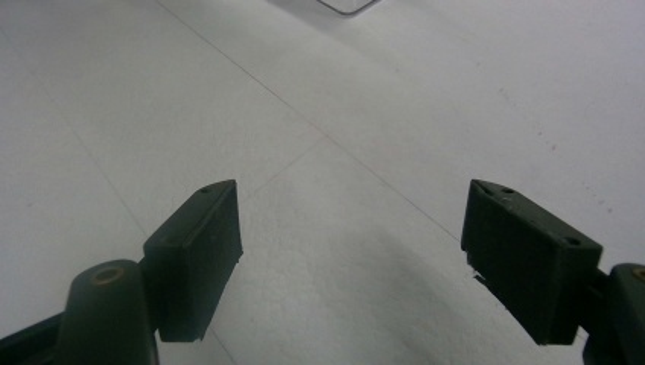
Q: Which is further off, the spot at pixel (x=76, y=49) or the spot at pixel (x=81, y=231)?
A: The spot at pixel (x=76, y=49)
Q: Give the 3D distance separating the spot at pixel (x=139, y=50) and the spot at pixel (x=288, y=98). A rough figure will do.
A: ~106 mm
Q: The spot at pixel (x=601, y=73) — depth? A rough figure will do.
A: ~181 mm
Q: So is the spot at pixel (x=305, y=34) further from the camera than 390 mm, would you say?
A: Nope
Q: Give me the depth of the spot at pixel (x=288, y=98). A rough figure will do.
A: ~178 mm
Q: Looking at this photo, what's the depth of the spot at pixel (x=344, y=102)? A rough figure will do.
A: ~175 mm
